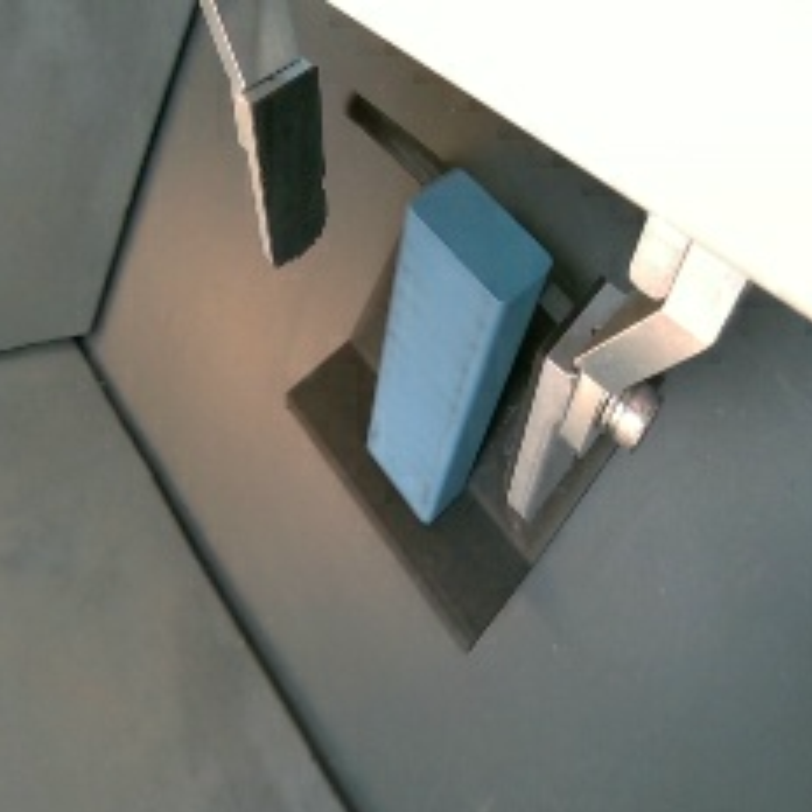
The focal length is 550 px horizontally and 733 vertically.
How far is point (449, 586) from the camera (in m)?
0.226
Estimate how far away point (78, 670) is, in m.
0.314
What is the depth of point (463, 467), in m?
0.219
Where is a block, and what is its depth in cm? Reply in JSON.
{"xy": [470, 278], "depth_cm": 15.6}
